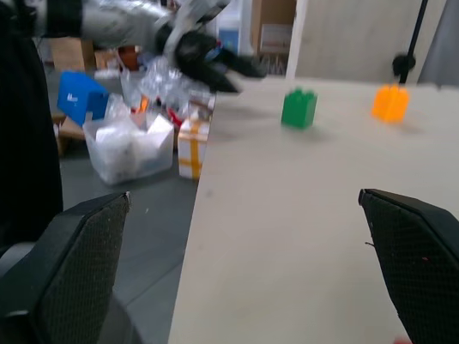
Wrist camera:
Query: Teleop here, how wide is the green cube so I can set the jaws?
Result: about 1.5 inches
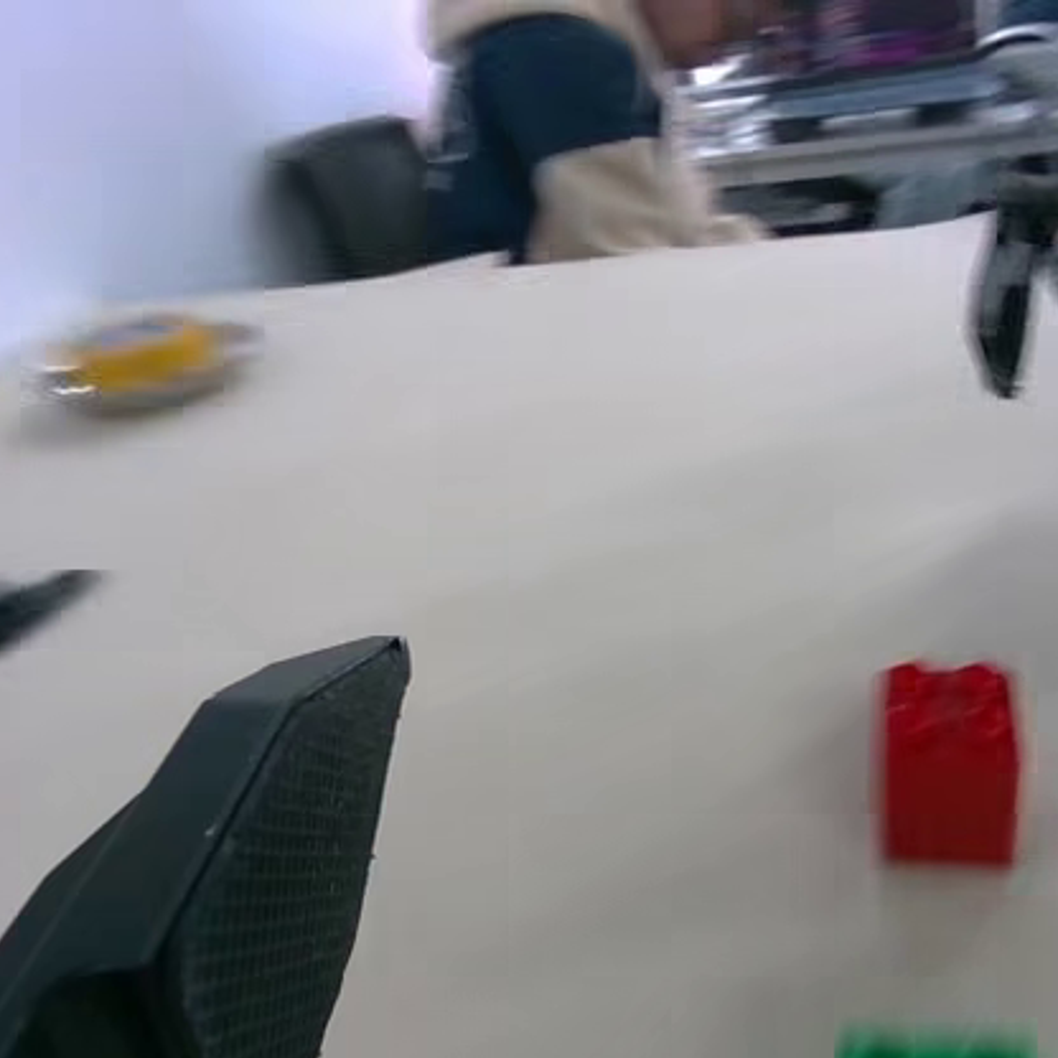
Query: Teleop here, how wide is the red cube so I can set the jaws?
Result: about 1.2 inches
